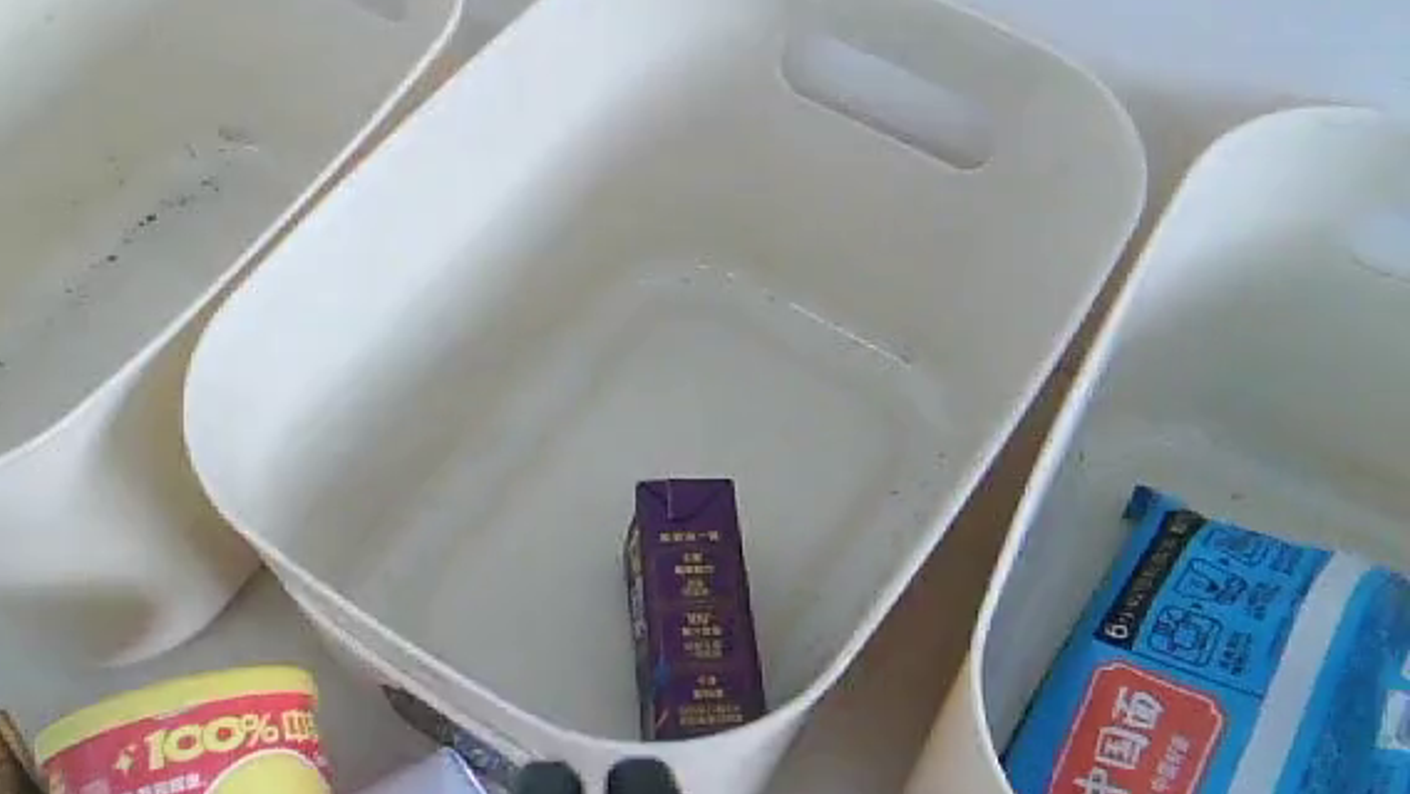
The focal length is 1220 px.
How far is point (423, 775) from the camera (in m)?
0.354
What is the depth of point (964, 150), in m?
0.389
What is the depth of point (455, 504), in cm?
43.8
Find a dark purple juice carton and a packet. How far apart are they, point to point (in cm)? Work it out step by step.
Dark purple juice carton: at (701, 683), depth ≈ 35.8 cm
Packet: at (1207, 755), depth ≈ 34.5 cm
Gap across the image ≈ 14.2 cm
Depth gap = 35.8 − 34.5 = 1.3 cm
Straight-line distance = √(gap across the image² + depth gap²) = √(14.2² + 1.3²) = 14.3 cm
